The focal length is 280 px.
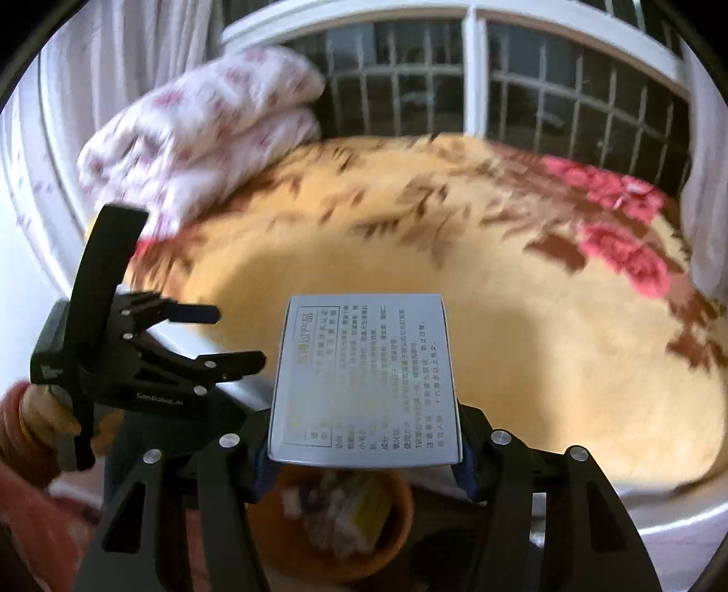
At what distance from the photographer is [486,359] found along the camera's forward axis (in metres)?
0.19

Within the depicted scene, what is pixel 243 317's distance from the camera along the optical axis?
0.823ft

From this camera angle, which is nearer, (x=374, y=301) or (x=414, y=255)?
(x=374, y=301)

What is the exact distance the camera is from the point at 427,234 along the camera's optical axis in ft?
1.13

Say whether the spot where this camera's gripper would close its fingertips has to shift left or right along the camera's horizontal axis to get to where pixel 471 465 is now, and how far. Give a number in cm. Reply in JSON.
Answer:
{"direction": "right", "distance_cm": 2.9}

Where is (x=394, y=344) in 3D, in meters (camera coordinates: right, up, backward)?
(0.010, -0.010, -0.100)

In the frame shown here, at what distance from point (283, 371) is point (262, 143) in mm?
608

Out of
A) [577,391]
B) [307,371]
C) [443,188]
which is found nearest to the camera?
[307,371]

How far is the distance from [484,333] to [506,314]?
0.110 ft

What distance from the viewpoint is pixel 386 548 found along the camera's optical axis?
31.1 cm

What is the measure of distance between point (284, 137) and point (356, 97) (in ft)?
1.20

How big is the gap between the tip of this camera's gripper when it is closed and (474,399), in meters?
0.09

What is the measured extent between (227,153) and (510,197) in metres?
0.54

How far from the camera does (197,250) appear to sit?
1.093 feet

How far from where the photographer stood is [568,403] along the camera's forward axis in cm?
15.7

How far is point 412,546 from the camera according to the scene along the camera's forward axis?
43.2 centimetres

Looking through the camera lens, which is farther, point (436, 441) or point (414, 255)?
point (414, 255)

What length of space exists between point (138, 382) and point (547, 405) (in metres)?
0.25

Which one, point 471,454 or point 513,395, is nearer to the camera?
point 471,454

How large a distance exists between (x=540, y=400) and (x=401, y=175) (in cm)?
43.8

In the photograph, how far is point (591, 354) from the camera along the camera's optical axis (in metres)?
0.18

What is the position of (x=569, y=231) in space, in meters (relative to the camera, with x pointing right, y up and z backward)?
(0.312, 0.130, -0.333)

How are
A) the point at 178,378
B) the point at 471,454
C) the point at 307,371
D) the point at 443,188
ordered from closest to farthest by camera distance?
the point at 471,454, the point at 307,371, the point at 178,378, the point at 443,188

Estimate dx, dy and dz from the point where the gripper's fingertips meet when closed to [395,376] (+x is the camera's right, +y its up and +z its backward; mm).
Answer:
(9, 16, 37)

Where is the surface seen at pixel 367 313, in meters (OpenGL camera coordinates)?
(0.000, 0.001, -0.108)

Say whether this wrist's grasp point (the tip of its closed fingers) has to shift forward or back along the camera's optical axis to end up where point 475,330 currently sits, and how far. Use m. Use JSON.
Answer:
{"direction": "forward", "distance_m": 0.078}

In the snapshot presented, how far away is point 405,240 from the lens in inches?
13.29
